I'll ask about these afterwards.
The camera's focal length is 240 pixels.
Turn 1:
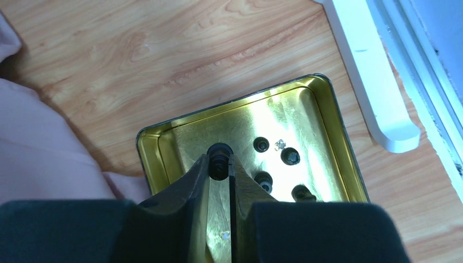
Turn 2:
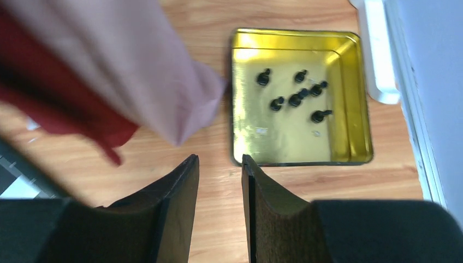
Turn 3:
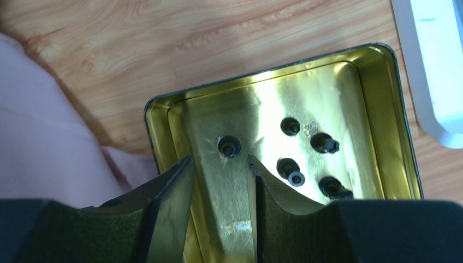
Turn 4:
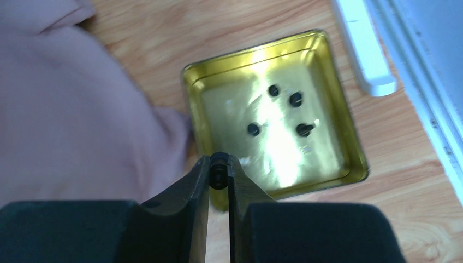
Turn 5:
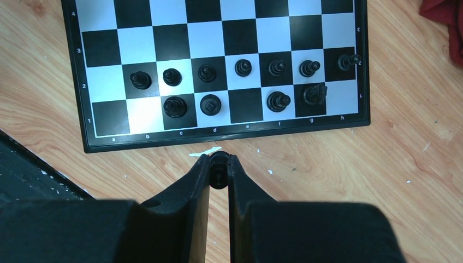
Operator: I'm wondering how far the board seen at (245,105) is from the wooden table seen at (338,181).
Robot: 13.3 cm
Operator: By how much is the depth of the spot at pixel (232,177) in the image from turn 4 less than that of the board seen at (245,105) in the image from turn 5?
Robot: 12.0 cm
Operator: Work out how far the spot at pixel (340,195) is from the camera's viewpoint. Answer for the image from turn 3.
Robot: 17.9 cm
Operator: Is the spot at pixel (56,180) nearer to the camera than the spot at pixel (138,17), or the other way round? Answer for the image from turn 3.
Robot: the spot at pixel (56,180)
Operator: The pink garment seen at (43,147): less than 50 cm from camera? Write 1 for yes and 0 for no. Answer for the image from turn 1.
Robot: 1
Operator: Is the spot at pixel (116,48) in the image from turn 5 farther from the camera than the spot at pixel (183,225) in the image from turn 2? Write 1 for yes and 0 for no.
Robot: 1
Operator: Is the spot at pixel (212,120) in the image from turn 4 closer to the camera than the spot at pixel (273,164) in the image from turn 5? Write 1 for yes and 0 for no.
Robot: 0
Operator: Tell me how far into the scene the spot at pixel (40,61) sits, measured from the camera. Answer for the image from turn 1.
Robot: 26.9 cm
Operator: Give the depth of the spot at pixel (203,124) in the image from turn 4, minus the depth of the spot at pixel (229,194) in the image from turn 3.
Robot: 9.9 cm
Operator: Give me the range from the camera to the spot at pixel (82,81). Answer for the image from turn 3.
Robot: 21.9 cm
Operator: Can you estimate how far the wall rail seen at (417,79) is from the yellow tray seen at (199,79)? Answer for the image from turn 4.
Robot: 28.8 cm
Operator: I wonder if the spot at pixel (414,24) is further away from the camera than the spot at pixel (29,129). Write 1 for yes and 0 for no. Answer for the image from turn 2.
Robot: 1
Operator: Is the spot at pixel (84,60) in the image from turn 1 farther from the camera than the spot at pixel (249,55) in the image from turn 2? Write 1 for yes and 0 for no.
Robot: 0
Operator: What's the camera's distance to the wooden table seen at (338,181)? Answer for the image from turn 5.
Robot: 25.3 cm
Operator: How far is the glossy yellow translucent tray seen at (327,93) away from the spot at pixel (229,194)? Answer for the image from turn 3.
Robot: 12.2 cm
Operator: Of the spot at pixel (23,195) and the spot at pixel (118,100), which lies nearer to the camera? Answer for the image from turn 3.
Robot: the spot at pixel (23,195)
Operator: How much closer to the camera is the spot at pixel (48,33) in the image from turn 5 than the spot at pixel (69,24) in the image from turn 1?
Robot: 4.8 cm
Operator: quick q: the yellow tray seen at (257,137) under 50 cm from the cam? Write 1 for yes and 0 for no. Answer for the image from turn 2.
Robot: 1
